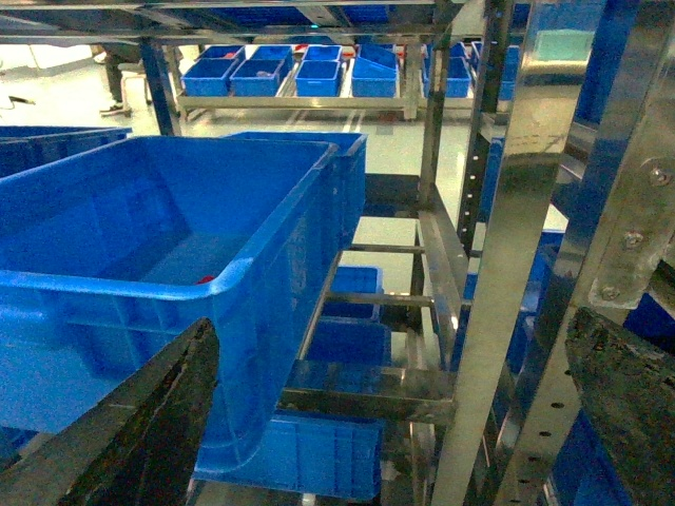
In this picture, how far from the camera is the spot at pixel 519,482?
About 51.1 cm.
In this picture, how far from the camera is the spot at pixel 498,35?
About 78.6 cm.
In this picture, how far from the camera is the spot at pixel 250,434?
About 34.3 cm.
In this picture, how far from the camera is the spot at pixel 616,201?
About 29.5 cm.
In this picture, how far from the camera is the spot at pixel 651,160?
About 27.6 cm.
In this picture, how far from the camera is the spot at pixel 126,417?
About 6.7 cm.
